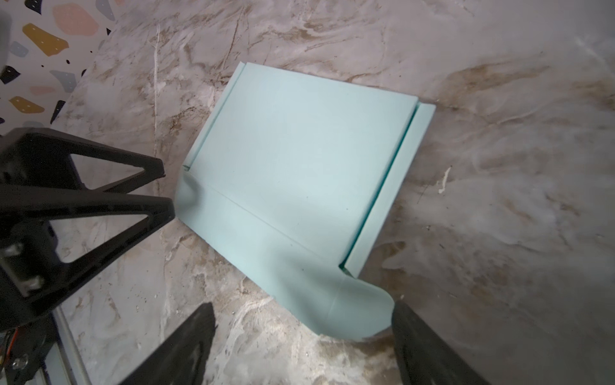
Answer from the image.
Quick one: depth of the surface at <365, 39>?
It's 19.8 centimetres away.

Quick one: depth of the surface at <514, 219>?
It's 12.7 centimetres away.

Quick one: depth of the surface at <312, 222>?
It's 12.5 centimetres away.

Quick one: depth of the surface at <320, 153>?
It's 13.5 centimetres away.

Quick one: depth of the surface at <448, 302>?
It's 12.8 centimetres away.

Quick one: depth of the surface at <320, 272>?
It's 11.8 centimetres away.

